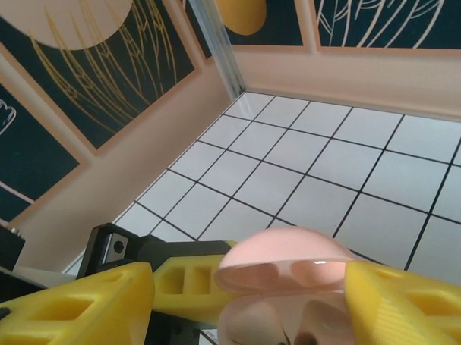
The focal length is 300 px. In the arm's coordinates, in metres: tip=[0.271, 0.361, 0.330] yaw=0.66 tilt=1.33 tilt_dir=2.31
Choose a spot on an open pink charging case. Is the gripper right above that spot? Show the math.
Open pink charging case: pixel (282, 268)
Spot straight below the gripper: (252, 280)
Error right in the picture: about 0.010 m
Error up in the picture: about 0.002 m
Picture right, in the arm's axes = (cos(yaw), sin(yaw)) = (cos(0.66), sin(0.66)) = (0.790, 0.613)
Picture up, in the arm's axes = (-sin(yaw), cos(yaw)) = (-0.613, 0.790)
Move = error right * picture right + error up * picture up = 0.010 * (0.790, 0.613) + 0.002 * (-0.613, 0.790) = (0.007, 0.008) m
Target = tip + move = (0.271, 0.361) + (0.007, 0.008) = (0.278, 0.369) m
Length of the move = sqrt(0.007^2 + 0.008^2) = 0.011 m
Lined up (within 0.02 m)? 0.011 < 0.02, so yes
